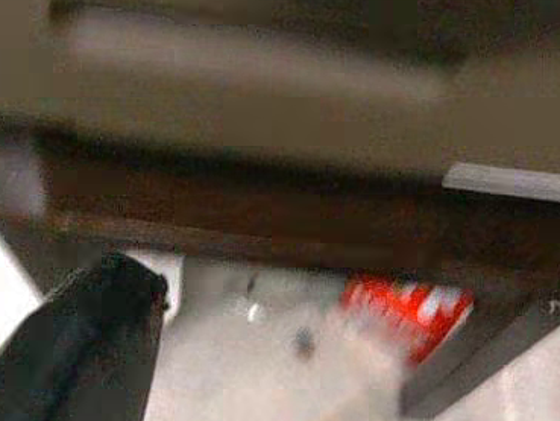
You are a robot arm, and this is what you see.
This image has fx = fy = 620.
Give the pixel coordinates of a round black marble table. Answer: no round black marble table visible
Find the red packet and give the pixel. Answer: column 407, row 315
